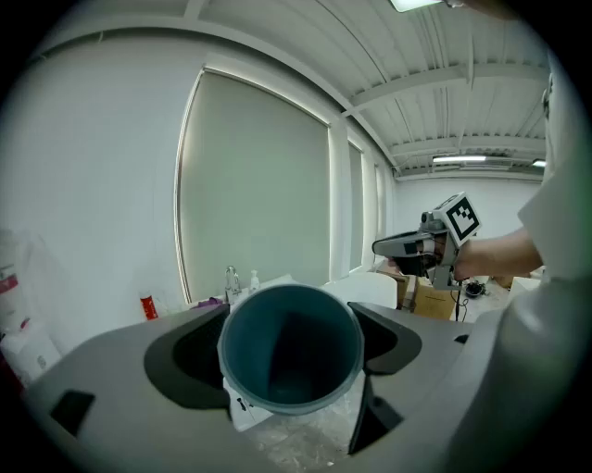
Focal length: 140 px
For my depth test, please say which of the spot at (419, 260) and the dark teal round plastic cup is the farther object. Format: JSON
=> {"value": "spot at (419, 260)"}
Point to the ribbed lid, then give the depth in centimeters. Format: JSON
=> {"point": null, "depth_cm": null}
